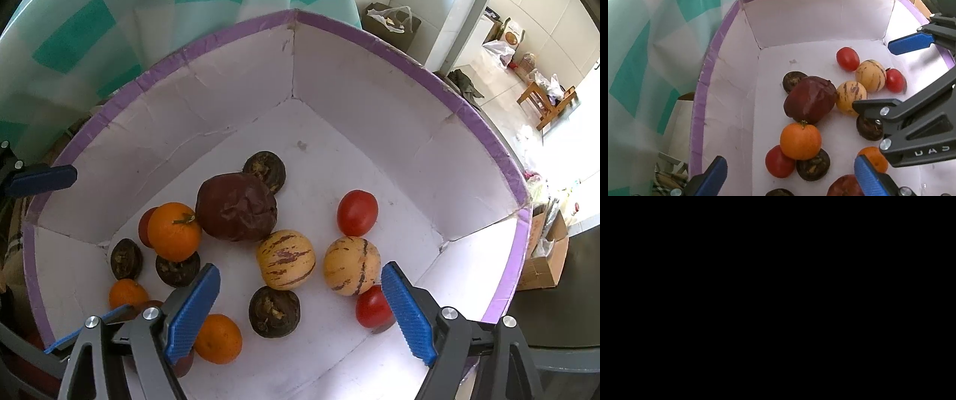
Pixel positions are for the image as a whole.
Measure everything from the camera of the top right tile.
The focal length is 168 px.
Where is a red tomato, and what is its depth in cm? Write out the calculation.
Position in the image: (780, 161)
Endpoints: (767, 152), (790, 174)
Span in pixels = √((790 − 767)² + (174 − 152)²) = 32 px
True span ≈ 3.8 cm
Depth = focal length × true span ÷ span in pixels = 168 × 3.8 ÷ 32 = 19.9 cm
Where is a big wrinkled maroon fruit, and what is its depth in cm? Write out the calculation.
Position in the image: (810, 99)
Endpoints: (793, 118), (829, 80)
Span in pixels = √((829 − 793)² + (118 − 80)²) = 52 px
True span ≈ 6.3 cm
Depth = focal length × true span ÷ span in pixels = 168 × 6.3 ÷ 52 = 20.4 cm
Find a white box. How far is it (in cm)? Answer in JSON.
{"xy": [727, 107], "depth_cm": 18.4}
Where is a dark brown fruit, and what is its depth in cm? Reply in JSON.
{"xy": [813, 164], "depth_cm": 18.7}
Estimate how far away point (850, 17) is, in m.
0.241
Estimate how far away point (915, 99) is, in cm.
7.5
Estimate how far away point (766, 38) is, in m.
0.281
